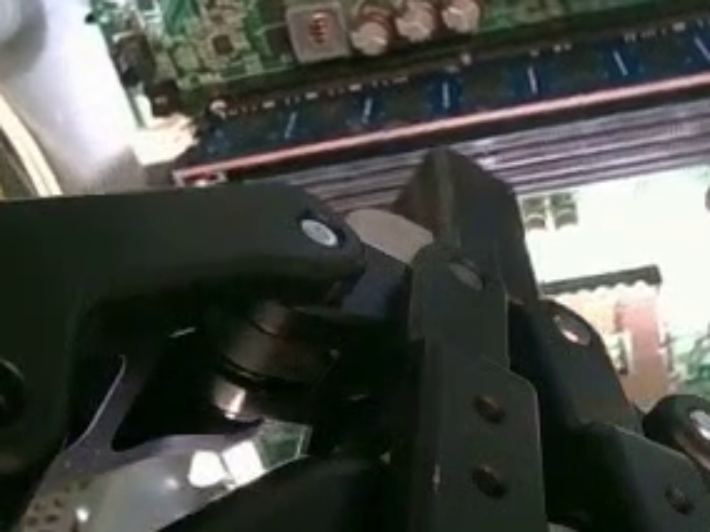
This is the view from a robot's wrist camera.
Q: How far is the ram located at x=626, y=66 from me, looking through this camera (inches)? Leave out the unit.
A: 6.9
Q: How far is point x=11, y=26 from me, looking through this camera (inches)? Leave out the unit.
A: 8.6
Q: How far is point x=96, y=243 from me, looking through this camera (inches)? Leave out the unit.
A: 3.6
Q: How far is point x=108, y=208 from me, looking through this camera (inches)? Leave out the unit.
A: 3.8
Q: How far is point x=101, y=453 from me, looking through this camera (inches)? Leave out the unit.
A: 3.8
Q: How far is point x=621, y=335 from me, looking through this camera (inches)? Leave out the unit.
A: 9.3
